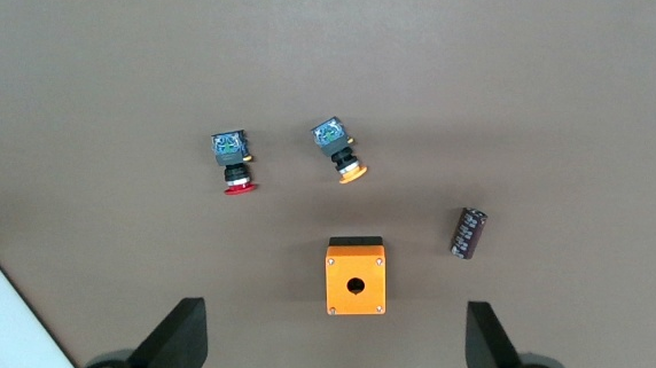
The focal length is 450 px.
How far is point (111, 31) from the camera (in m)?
0.54
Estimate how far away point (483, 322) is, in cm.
13.0
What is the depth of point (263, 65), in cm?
54.8
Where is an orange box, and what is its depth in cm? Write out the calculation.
Location: (356, 263)
Edge pixels: (355, 237), (355, 313)
Apparent size = 313 − 237 = 76 px
True size ≈ 9.5 cm
Distance = focal length × true size ÷ apparent size = 450 × 9.5 ÷ 76 = 56.2 cm
